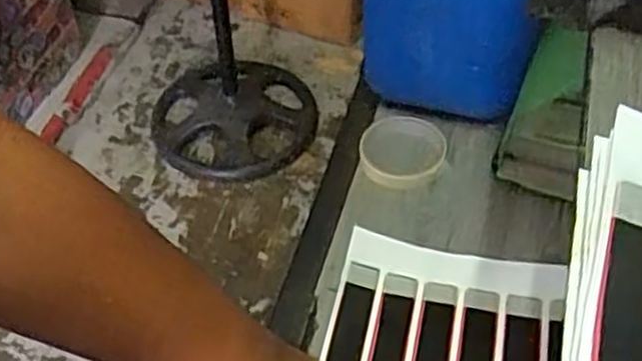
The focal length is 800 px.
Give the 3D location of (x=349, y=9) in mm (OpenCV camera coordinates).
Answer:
(74, -451, 2093)

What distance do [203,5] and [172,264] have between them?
207.1 cm

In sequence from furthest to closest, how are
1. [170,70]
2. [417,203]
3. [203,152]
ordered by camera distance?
1. [170,70]
2. [203,152]
3. [417,203]

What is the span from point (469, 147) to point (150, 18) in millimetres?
1753

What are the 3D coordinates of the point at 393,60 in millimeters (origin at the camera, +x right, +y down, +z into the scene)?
(79, -132, 875)

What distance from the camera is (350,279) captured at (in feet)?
2.335

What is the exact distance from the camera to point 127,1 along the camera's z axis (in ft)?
7.886

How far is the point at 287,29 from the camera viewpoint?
2.245 metres

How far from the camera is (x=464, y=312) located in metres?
0.690

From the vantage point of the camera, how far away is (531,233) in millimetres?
731

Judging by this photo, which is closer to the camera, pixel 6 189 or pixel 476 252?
pixel 6 189

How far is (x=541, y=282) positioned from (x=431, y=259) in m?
0.096

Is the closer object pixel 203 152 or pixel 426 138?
pixel 426 138

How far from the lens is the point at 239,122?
193.9 centimetres

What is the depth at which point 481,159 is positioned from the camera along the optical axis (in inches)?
31.89

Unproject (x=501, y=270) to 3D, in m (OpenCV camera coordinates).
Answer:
(0.159, 0.079, 0.712)

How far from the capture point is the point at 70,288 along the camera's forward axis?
1.262 feet

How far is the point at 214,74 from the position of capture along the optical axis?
6.701 ft

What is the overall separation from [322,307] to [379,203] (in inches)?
4.66

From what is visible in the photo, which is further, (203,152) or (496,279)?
(203,152)

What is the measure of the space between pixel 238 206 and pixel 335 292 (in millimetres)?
1122

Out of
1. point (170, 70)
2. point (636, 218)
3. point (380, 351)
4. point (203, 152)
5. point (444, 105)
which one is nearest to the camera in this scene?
point (636, 218)

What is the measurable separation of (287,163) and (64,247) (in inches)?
59.56
